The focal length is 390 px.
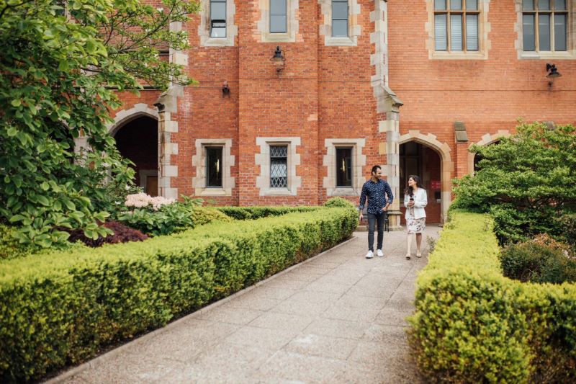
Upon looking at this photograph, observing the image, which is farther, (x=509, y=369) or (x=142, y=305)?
(x=142, y=305)

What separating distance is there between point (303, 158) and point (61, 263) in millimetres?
9407

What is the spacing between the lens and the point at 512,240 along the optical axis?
279 inches

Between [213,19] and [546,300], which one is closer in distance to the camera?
[546,300]

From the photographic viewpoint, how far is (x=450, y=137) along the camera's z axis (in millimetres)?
13617

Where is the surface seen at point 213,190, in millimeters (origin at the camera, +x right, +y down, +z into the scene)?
(-2390, -46, 12625)

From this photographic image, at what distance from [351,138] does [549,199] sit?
20.6 ft

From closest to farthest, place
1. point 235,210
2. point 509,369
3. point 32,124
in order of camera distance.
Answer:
point 509,369 < point 32,124 < point 235,210

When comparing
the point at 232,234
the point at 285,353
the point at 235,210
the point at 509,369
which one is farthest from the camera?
the point at 235,210

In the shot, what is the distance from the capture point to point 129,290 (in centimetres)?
369

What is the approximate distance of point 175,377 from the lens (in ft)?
10.1

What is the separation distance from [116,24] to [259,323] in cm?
596

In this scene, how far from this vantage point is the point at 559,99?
13648 millimetres

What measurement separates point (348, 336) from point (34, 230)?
340 cm

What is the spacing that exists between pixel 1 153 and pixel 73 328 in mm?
2352

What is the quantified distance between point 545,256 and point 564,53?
11.6 metres

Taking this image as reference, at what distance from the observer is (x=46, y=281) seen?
3.01 metres

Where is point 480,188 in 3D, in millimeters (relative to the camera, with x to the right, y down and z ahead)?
(3752, -70, 7668)

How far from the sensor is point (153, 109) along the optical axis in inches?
531

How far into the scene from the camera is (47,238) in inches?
160

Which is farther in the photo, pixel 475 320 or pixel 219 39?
pixel 219 39

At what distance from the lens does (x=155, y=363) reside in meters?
3.35

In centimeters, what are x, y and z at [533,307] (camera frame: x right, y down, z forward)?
(181, 86, 291)
